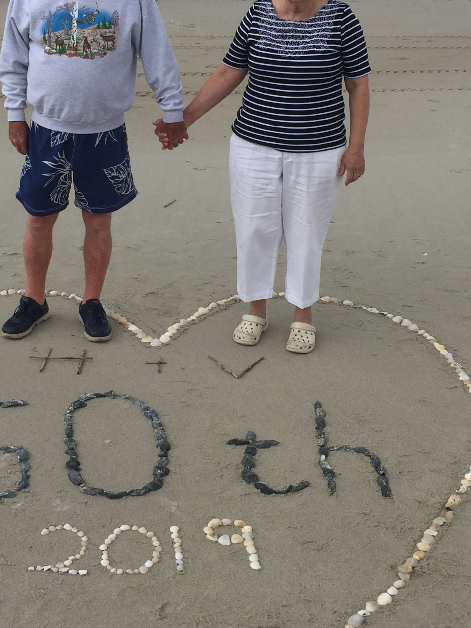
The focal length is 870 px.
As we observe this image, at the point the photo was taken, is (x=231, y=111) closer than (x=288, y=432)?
No

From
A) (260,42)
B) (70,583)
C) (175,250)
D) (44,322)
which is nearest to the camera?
(70,583)

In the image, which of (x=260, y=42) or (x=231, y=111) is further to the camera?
(x=231, y=111)

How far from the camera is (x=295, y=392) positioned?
4118mm

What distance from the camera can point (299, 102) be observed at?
12.6 ft

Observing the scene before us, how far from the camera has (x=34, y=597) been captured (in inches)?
115

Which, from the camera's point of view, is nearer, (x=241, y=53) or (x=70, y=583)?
(x=70, y=583)

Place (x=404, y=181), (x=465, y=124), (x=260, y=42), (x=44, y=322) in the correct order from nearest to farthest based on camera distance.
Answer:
(x=260, y=42), (x=44, y=322), (x=404, y=181), (x=465, y=124)

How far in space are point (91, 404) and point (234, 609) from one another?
1310mm

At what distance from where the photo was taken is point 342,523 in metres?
3.35

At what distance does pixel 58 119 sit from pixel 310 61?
117 cm

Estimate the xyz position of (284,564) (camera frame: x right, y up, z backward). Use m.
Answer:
(0.16, -0.85, -3.15)

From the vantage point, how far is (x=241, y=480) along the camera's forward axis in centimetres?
355

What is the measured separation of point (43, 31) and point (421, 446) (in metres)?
2.43

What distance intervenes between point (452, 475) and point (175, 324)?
164 cm

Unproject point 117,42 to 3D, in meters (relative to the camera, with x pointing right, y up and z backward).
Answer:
(-0.53, 1.23, -3.83)

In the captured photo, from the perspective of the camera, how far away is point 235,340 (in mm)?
4502

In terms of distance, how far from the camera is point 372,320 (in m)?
4.76

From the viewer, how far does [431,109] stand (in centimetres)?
820

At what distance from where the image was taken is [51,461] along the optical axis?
141 inches

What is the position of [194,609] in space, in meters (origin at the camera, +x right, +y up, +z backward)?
(-0.14, -0.95, -2.94)

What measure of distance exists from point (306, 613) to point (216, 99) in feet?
7.43

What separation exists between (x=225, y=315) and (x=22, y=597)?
6.98 ft
